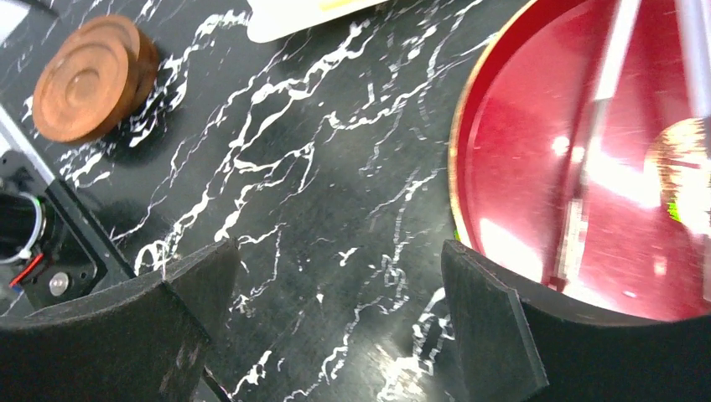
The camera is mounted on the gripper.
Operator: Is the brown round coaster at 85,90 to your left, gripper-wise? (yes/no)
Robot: yes
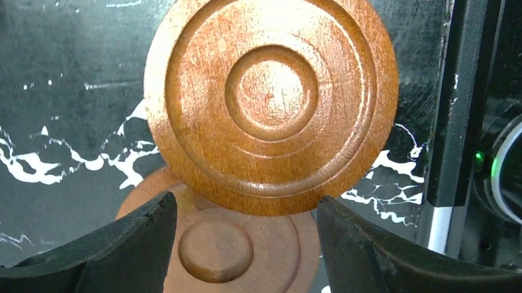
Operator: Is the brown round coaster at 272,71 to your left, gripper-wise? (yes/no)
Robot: no
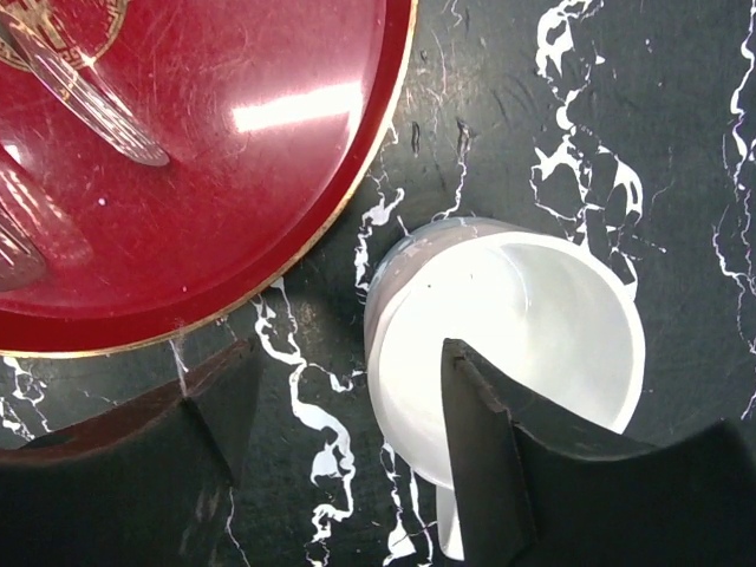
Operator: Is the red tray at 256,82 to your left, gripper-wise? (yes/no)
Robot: yes
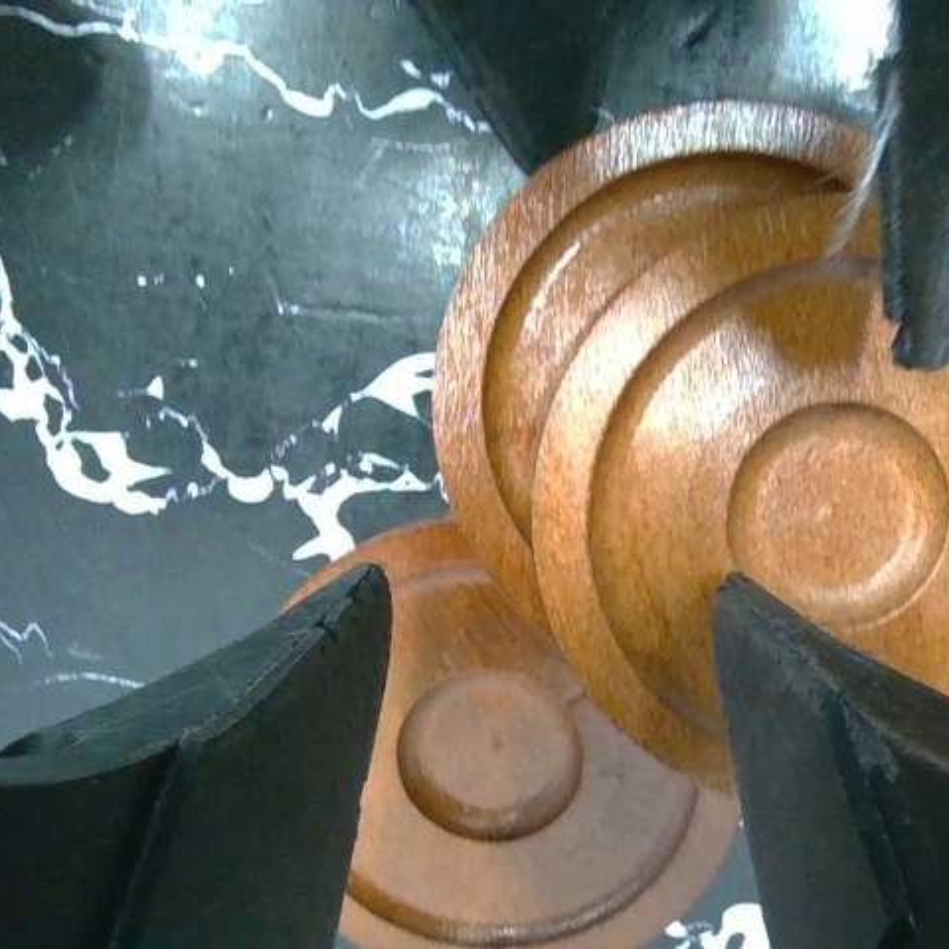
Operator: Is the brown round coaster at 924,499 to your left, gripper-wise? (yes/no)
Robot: no
